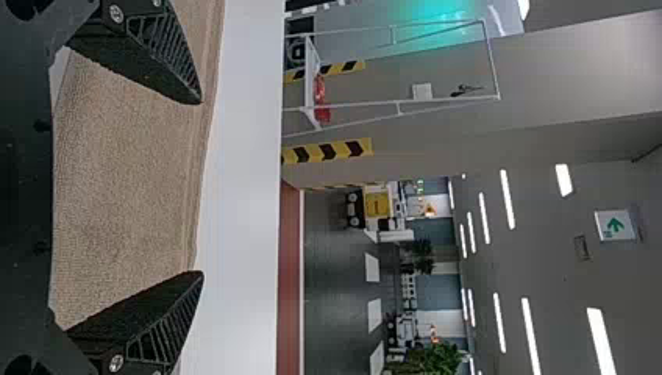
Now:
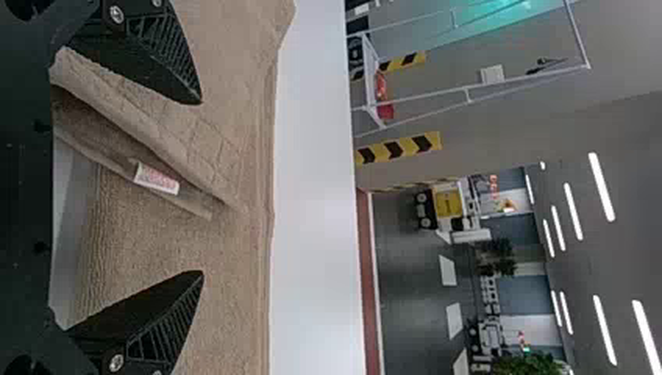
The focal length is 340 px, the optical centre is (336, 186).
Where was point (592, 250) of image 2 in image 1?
[496, 253]
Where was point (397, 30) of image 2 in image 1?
[340, 36]
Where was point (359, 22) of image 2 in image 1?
[305, 22]
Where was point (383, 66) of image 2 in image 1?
[324, 69]
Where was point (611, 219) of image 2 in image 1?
[512, 227]
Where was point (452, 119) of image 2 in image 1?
[383, 128]
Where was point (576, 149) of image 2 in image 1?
[489, 165]
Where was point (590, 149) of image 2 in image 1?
[501, 166]
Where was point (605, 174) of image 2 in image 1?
[510, 189]
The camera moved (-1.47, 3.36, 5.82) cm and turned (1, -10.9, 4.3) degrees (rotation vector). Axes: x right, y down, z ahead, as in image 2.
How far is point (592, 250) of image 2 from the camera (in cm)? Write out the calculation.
In image 1: (496, 253)
Lens distortion: small
With the camera's turn undone = (496, 253) rotated by (-1, 10.9, -4.3) degrees = (590, 251)
Parallax in x = 590 - 592 = -2 px, too small to triangulate
Depth ≈ 646.2 cm
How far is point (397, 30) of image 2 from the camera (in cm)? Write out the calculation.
In image 1: (340, 36)
Lens distortion: small
With the camera's turn undone = (340, 36) rotated by (-1, 10.9, -4.3) degrees = (394, 38)
Parallax in y = 38 - 30 = 8 px, too small to triangulate
Depth ≈ 241.1 cm
